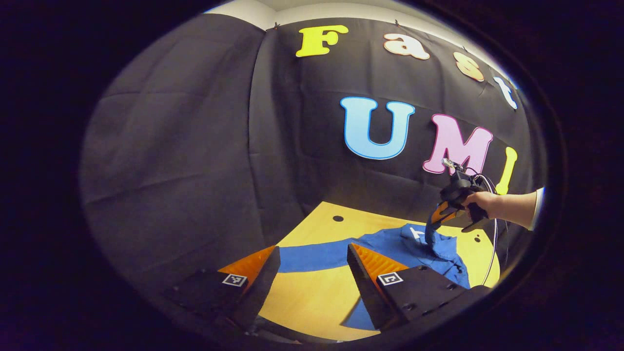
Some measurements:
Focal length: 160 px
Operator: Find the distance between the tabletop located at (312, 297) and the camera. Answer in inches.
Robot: about 12.2 inches
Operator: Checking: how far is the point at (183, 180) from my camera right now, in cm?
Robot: about 44.6 centimeters
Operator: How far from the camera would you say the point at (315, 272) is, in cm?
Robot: about 40.0 centimeters
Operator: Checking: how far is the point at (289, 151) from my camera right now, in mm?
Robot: about 774 millimeters
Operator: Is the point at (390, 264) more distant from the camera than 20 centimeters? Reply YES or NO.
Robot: NO
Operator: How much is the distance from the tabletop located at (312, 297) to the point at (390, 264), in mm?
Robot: about 367 millimeters
